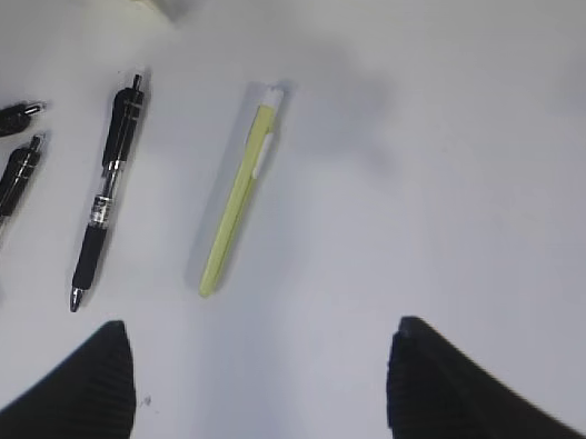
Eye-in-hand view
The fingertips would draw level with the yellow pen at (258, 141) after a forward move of 200 mm.
